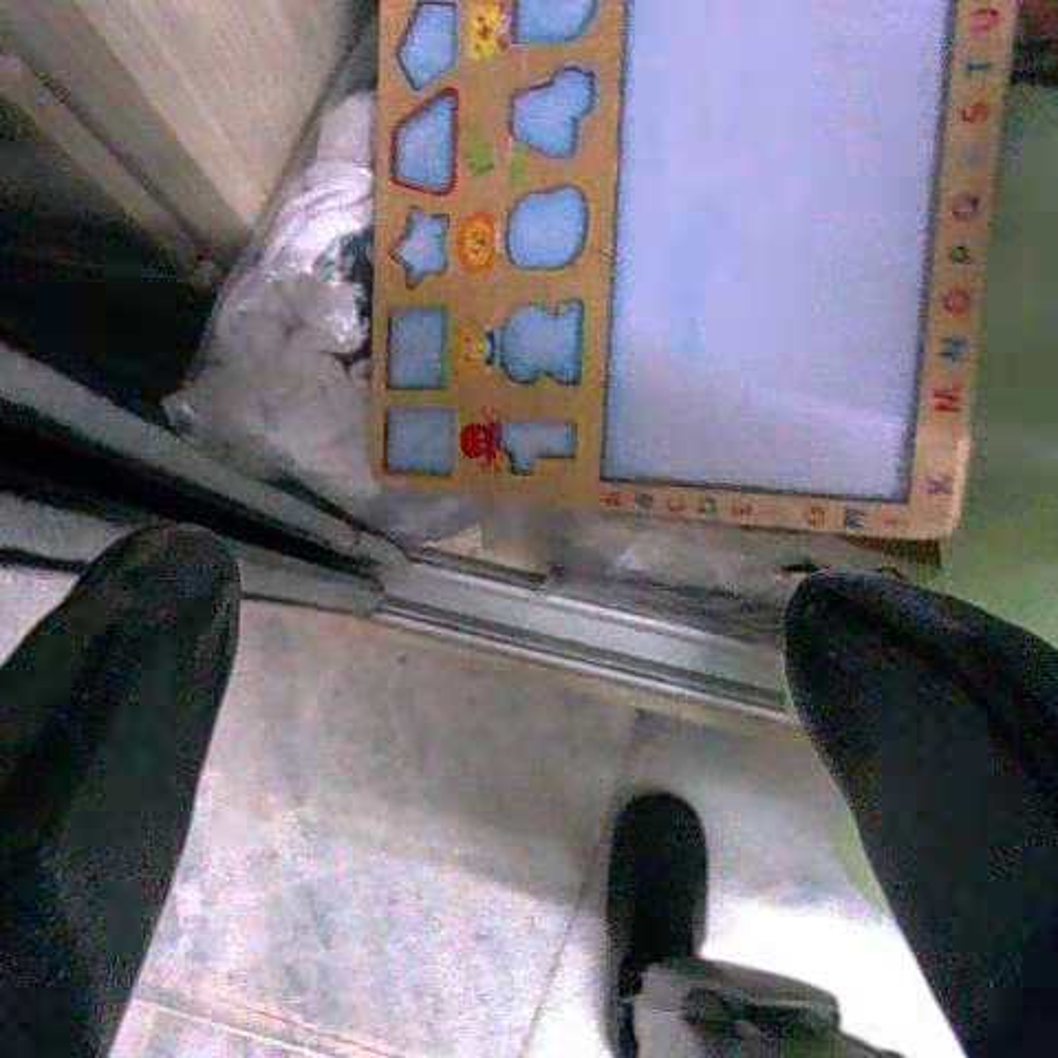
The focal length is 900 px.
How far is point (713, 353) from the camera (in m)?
0.235
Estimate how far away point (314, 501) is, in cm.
34.0
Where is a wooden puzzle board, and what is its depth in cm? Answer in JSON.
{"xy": [699, 243], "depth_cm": 23.3}
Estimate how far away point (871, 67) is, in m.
0.209
